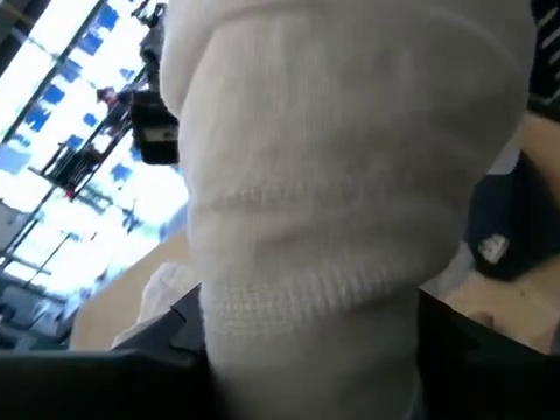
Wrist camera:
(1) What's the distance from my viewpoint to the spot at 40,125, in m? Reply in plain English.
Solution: 3.87 metres, roughly.
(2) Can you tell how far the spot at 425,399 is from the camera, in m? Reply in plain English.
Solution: Roughly 0.07 metres.
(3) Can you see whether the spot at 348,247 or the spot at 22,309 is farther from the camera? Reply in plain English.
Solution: The spot at 22,309 is deeper.
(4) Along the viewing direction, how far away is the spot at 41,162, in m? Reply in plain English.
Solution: I'd estimate 3.99 metres.
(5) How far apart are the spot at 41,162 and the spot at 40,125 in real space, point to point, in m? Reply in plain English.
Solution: Around 0.40 metres.
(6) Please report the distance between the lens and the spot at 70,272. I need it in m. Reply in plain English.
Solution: About 4.25 metres from the camera.
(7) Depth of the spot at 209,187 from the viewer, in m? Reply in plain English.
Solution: Estimated at 0.07 metres.
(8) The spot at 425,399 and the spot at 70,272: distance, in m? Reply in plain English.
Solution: Just about 4.89 metres.
